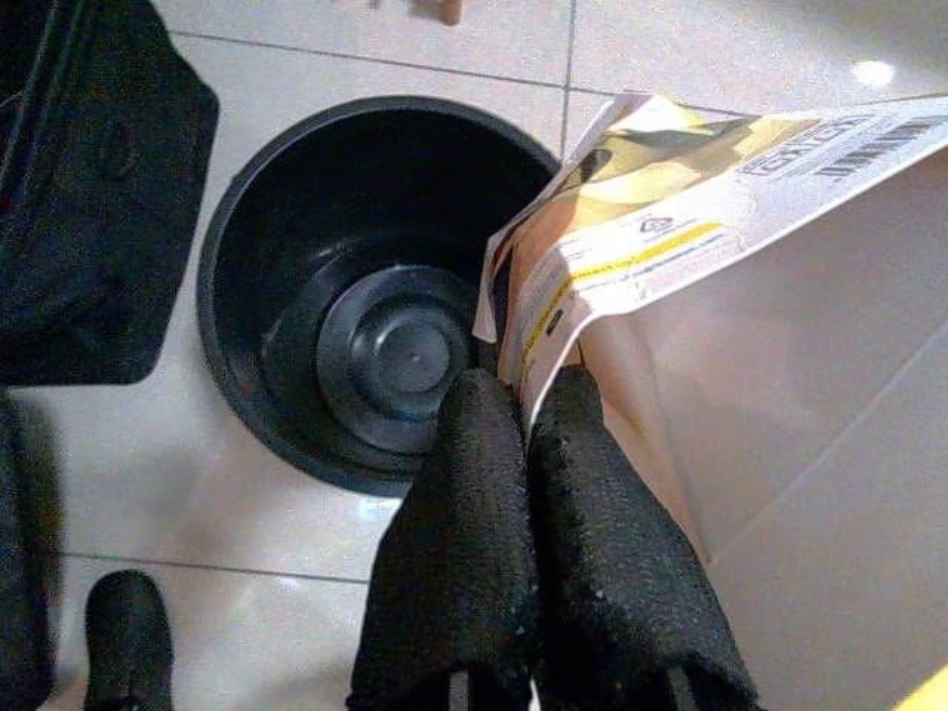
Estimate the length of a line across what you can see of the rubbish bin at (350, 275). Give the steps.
True span ~ 22.8 cm
Edge pixels: (277, 452), (424, 98)
Span in the image = sqrt((424 - 277)**2 + (452 - 98)**2) = 383 px
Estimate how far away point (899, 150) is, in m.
0.081
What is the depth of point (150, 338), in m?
0.557
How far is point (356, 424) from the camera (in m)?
0.589
